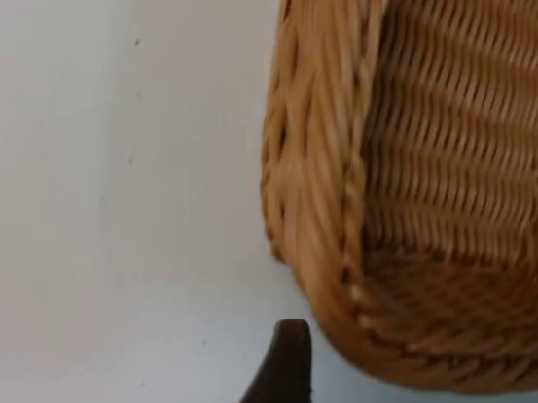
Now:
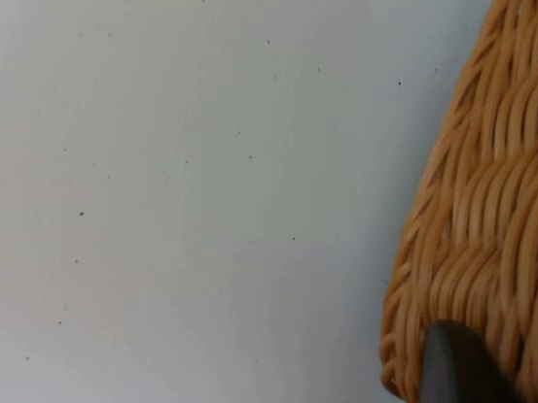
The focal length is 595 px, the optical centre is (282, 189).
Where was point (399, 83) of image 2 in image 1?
out of view
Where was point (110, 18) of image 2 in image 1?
out of view
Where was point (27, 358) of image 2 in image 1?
[105, 199]
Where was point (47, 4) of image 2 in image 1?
out of view
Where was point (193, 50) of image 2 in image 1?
out of view
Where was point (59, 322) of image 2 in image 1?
[132, 163]
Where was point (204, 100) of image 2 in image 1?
out of view
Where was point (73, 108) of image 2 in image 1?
out of view
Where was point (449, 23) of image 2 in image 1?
out of view
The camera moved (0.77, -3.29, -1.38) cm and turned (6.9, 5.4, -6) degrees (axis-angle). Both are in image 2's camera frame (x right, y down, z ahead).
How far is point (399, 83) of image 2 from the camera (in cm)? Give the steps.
In image 1: out of view, so can't triangulate
Estimated depth: about 29.0 cm
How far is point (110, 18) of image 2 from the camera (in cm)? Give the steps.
In image 1: out of view, so can't triangulate
Estimated depth: about 19.8 cm
